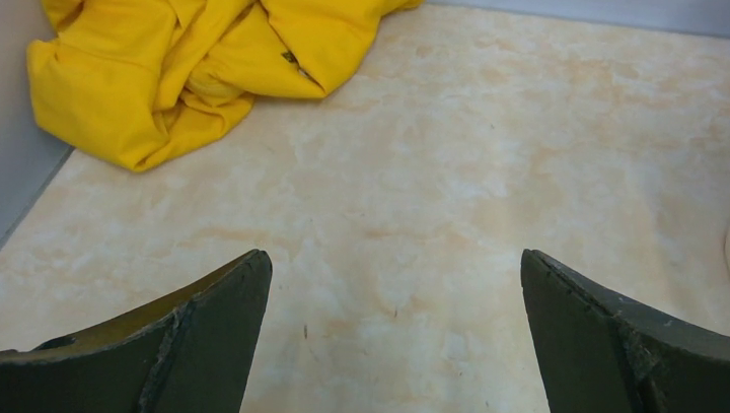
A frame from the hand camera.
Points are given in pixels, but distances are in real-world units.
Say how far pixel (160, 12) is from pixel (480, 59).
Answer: approx. 285mm
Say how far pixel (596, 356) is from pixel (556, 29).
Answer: approx. 457mm
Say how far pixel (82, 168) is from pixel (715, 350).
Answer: approx. 388mm
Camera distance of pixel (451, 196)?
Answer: approx. 326mm
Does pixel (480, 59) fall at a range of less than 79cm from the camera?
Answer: yes
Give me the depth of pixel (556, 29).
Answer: approx. 457mm
